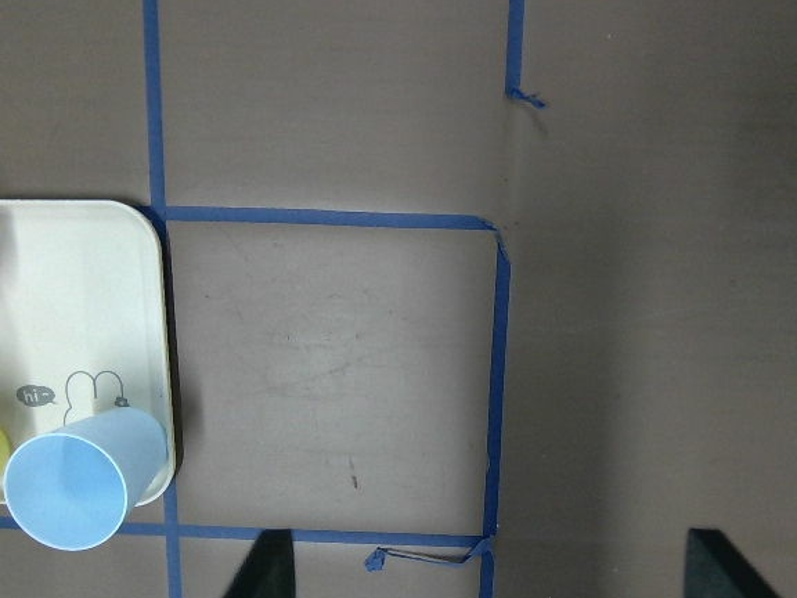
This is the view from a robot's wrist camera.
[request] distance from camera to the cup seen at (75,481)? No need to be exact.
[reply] approx. 44 cm
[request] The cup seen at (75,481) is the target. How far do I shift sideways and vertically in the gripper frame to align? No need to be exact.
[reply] 27 cm left, 9 cm down
